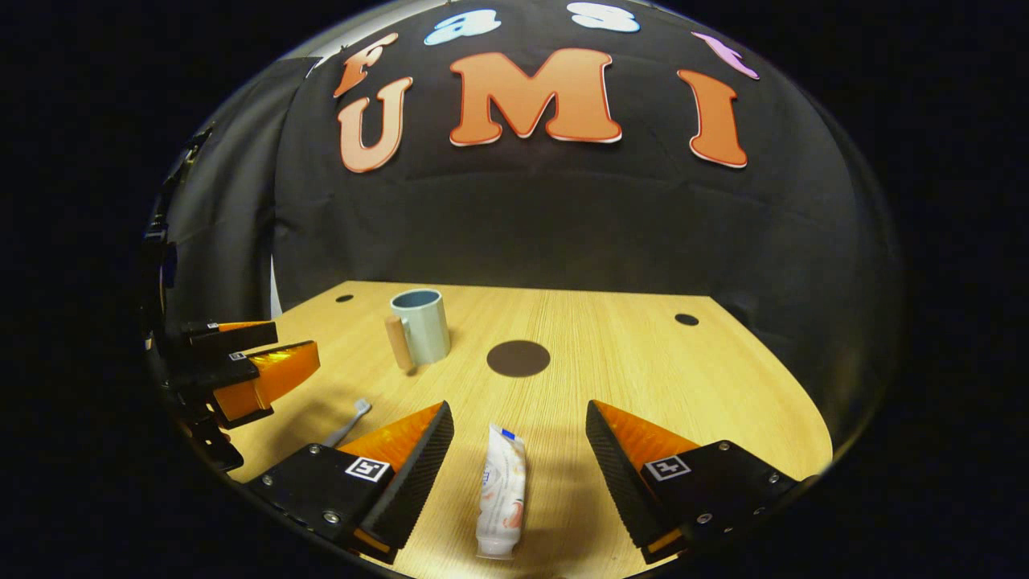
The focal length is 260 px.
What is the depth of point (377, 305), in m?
0.543
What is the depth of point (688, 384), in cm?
27.1
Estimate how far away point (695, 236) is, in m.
0.441
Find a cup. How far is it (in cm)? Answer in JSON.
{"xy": [416, 324], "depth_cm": 31.7}
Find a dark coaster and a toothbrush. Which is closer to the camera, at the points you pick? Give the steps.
Dark coaster: pixel (516, 359), depth ≈ 36.1 cm
Toothbrush: pixel (334, 439), depth ≈ 19.1 cm
Comparison: 19.1 < 36.1
Closer: toothbrush
